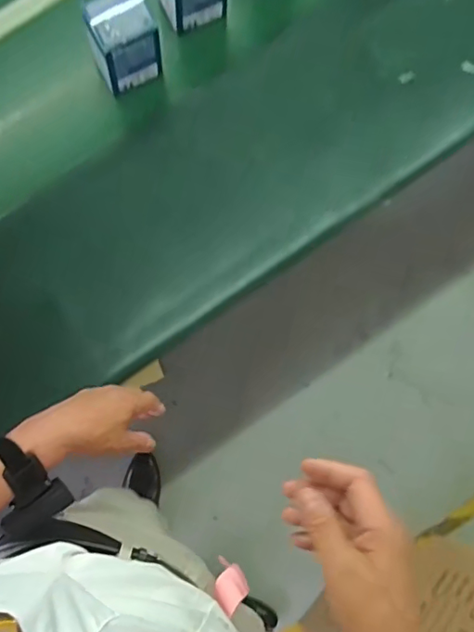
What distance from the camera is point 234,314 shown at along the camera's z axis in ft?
4.424

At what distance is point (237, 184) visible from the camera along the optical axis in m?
0.831

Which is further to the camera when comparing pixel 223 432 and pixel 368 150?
pixel 223 432

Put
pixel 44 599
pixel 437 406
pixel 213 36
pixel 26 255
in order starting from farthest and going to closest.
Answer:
pixel 437 406 > pixel 213 36 > pixel 26 255 > pixel 44 599

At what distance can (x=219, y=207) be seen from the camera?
0.826m

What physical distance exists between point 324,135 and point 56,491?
0.627 m

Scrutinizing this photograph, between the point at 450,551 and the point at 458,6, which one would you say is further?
the point at 458,6

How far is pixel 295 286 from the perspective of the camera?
4.196ft

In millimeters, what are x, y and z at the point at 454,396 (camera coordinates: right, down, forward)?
(539, 214, 1460)

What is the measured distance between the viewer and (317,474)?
41.1 centimetres

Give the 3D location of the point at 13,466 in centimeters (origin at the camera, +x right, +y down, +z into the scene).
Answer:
(-20.1, 13.5, 45.6)

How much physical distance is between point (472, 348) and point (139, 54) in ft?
3.633

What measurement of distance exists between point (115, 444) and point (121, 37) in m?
0.574

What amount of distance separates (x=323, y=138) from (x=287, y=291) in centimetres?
47.9

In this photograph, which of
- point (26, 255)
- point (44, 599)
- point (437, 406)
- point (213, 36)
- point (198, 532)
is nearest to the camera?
point (44, 599)

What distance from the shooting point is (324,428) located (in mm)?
1394

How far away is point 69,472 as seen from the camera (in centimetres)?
130.5

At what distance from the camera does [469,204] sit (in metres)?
1.668

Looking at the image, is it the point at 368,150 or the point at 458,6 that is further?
the point at 458,6

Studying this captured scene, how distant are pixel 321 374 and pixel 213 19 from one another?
853mm

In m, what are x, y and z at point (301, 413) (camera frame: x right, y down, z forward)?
(0.158, 0.252, 1.400)

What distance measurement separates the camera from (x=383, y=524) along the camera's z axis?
37.0cm

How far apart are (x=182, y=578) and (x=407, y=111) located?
73.2 cm
